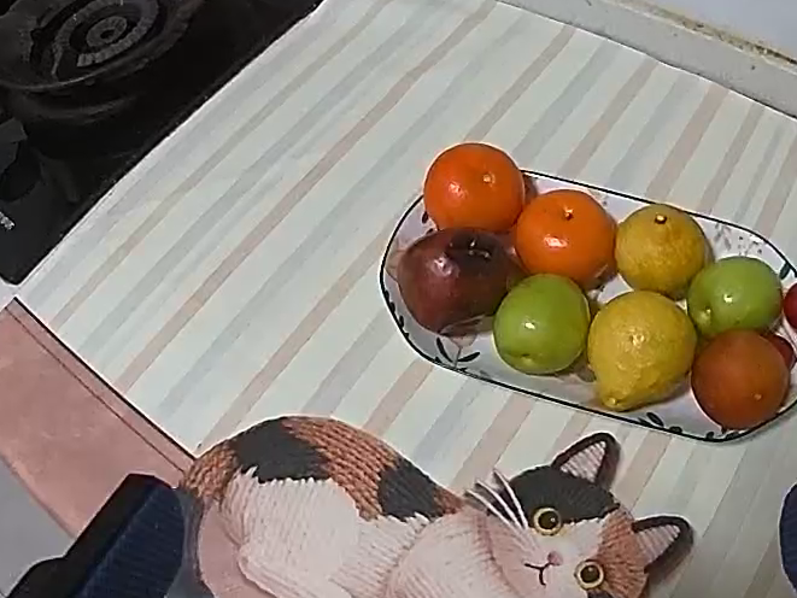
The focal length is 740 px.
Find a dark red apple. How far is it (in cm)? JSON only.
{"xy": [456, 276], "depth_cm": 41.3}
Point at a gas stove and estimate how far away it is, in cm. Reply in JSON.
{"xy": [74, 60], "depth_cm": 60.6}
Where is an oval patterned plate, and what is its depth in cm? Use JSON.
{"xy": [410, 332], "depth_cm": 43.5}
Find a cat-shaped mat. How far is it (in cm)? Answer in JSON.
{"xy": [437, 537], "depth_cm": 39.2}
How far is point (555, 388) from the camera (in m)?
0.420
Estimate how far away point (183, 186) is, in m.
0.544
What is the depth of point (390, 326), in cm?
47.0
